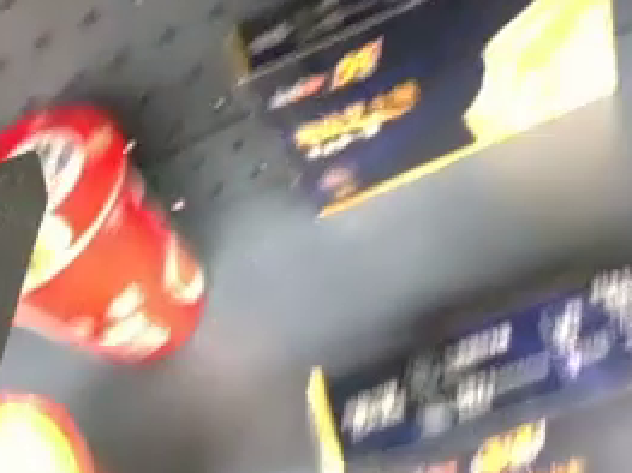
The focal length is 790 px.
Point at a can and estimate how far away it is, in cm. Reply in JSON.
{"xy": [111, 296], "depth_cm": 35.0}
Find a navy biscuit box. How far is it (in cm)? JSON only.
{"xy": [448, 49], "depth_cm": 34.8}
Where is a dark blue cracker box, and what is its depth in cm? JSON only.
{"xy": [496, 433], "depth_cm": 21.3}
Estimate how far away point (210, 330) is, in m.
0.401
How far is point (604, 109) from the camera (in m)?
0.388
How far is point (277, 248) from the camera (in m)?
0.415
